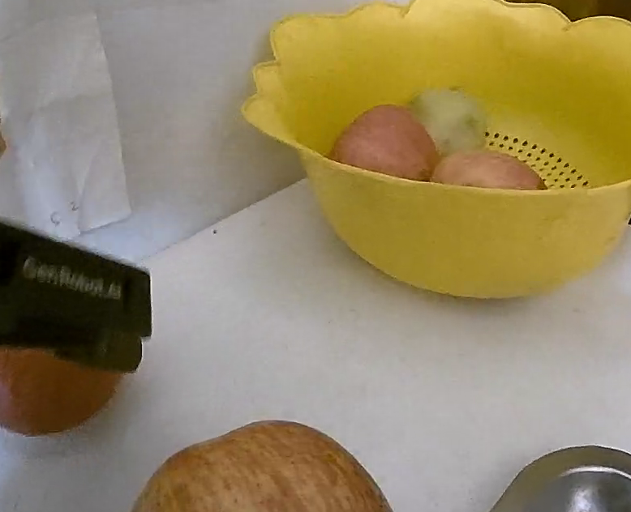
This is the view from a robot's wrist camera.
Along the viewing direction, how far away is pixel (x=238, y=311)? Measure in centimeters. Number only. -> 29.0
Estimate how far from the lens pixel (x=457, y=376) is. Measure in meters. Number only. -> 0.253
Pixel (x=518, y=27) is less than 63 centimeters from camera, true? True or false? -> true
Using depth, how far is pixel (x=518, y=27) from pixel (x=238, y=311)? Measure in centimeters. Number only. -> 23.8
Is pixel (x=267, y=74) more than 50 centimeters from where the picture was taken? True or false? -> false
